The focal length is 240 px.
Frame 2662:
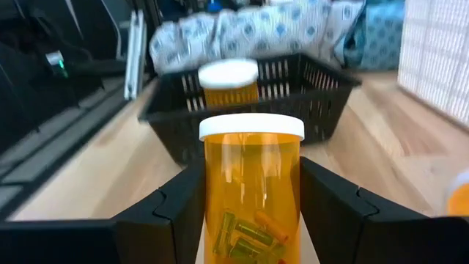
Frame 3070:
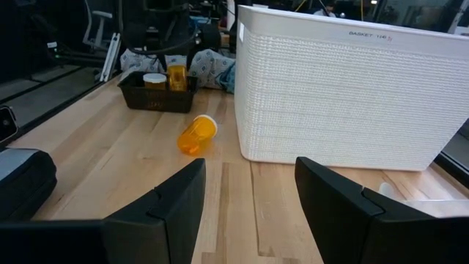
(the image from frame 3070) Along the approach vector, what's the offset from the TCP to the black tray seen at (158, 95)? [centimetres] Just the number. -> 37.8
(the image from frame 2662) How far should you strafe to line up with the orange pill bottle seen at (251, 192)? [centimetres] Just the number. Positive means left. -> 0.4
